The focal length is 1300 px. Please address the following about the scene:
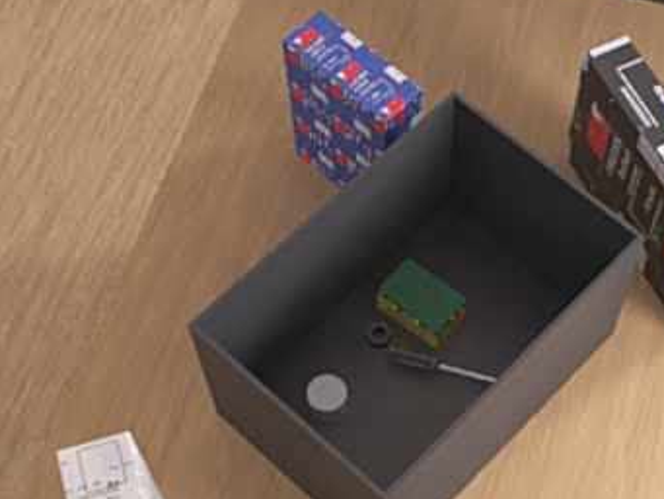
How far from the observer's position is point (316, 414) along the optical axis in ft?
4.693

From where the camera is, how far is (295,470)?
4.451ft

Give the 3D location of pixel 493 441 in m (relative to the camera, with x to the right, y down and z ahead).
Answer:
(0.169, 0.202, 1.353)

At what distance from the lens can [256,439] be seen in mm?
1393

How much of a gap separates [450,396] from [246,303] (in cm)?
27.5

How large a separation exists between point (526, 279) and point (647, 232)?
6.01 inches

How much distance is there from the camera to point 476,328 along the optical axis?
1484 mm

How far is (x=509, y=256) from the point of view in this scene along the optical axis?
1.530m

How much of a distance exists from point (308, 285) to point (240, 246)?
0.177 metres

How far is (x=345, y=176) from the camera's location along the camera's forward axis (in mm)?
1550

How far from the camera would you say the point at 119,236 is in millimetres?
2633

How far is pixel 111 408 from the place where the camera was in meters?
1.461

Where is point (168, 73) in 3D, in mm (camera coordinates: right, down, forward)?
(-342, -370, 2828)

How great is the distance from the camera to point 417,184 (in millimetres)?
1456

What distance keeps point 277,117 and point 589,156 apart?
39.2 centimetres

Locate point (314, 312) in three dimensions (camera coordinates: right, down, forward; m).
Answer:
(-0.020, 0.071, 1.465)

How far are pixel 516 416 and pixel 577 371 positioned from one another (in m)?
0.130
